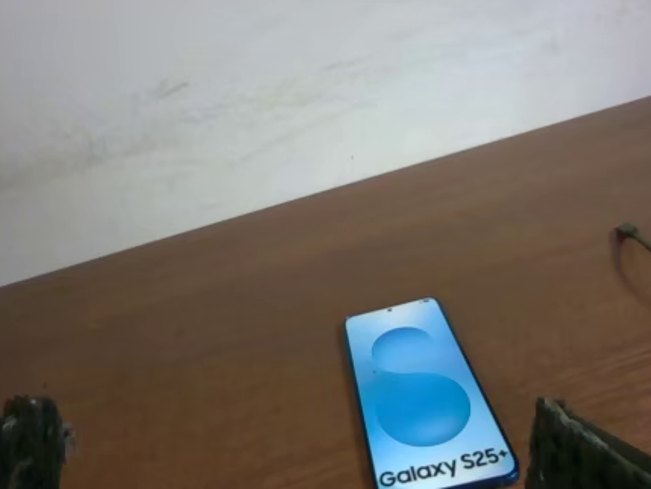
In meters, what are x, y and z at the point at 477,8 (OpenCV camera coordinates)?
(0.173, -0.269, 0.571)

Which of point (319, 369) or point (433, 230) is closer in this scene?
point (319, 369)

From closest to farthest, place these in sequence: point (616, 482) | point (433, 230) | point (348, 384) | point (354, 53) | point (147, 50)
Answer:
point (616, 482) → point (348, 384) → point (433, 230) → point (147, 50) → point (354, 53)

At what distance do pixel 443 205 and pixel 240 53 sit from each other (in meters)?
0.28

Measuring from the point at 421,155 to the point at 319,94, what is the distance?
15.5cm

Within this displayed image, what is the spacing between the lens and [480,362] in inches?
12.83

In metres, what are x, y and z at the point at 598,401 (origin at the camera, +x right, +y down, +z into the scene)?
(0.154, 0.089, 0.281)

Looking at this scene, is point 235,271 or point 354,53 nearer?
point 235,271

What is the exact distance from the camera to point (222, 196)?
61.9cm

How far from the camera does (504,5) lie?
1.886 feet

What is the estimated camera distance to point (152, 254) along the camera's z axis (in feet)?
1.95

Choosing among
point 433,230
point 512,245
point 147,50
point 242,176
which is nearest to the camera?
point 512,245

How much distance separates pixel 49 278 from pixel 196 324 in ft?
0.92

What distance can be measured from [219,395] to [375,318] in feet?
0.43

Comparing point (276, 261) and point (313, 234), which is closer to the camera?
point (276, 261)

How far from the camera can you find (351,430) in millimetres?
302

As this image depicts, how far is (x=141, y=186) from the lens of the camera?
1.950 feet

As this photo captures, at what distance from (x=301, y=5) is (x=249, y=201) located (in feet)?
0.77

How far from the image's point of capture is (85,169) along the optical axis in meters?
0.57

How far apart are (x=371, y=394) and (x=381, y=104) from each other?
0.39 metres

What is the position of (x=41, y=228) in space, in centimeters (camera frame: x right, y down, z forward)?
(-35.2, -2.0, 59.5)

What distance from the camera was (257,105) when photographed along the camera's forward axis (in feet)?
1.89

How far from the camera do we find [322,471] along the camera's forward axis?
0.28 m
